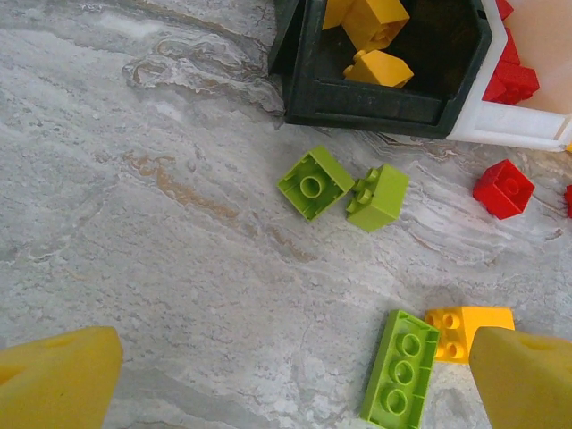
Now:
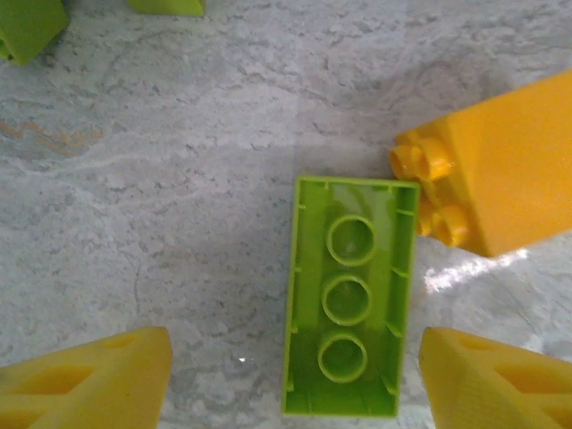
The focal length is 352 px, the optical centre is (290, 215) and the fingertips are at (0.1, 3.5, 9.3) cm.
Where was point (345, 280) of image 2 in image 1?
[405, 362]
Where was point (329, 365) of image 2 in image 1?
[388, 405]
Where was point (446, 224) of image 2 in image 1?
[455, 346]
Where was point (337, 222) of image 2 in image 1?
[407, 335]
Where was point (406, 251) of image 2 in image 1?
[430, 358]
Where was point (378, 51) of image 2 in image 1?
[426, 274]
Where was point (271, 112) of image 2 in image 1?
[383, 279]
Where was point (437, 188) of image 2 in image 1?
[446, 335]
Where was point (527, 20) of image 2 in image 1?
[476, 285]
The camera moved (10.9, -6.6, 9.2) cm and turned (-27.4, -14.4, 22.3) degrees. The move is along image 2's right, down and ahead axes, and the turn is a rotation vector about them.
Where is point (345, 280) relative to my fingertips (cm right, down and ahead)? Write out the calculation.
Match in image 1: (405, 362)
Lens distortion: small
Corrected for the turn = (405, 362) rotated by (27.4, 14.4, -22.3) degrees = (524, 120)
Parallax in x = 524 - 345 = 179 px
Pixels from centre = 524 - 290 = 234 px
Depth = (focal length * move right - pixels from centre * move ahead) / parallax = (352 * 10.9 - 234 * 9.2) / 179 = (3836.8 - 2152.8) / 179 = 1684 / 179 = 9.4 cm
Right of the camera = (x - centre x) * depth / focal length = (345 - 290) * 9.4 / 352 = 1.5 cm
Down from the camera = (y - centre y) * depth / focal length = (280 - 215) * 9.4 / 352 = 1.7 cm
Offset = (right, down, depth) - fingertips = (1.5, 1.7, 9.4) - (0.1, 3.5, 9.3) = (1.4, -1.8, 0.1) cm
If I closed now, would that point be between the fingertips? maybe
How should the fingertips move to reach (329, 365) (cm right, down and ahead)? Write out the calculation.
Match in image 1: (388, 405)
Lens distortion: small
Corrected for the turn = (388, 405) rotated by (27.4, 14.4, -22.3) degrees = (512, 167)
Parallax in y = 167 - 365 = -198 px
Pixels from centre = 167 - 215 = -48 px
Depth = (focal length * move down - pixels from centre * move ahead) / parallax = (352 * (-6.6) - (-48) * 9.2) / (-198) = (-2323.2 - (-441.6)) / (-198) = -1881.6 / (-198) = 9.5 cm
Right of the camera = (x - centre x) * depth / focal length = (329 - 290) * 9.5 / 352 = 1.1 cm
Down from the camera = (y - centre y) * depth / focal length = (365 - 215) * 9.5 / 352 = 4.0 cm
Offset = (right, down, depth) - fingertips = (1.1, 4.0, 9.5) - (0.1, 3.5, 9.3) = (1.0, 0.5, 0.2) cm
If I closed now, would that point be between the fingertips? yes
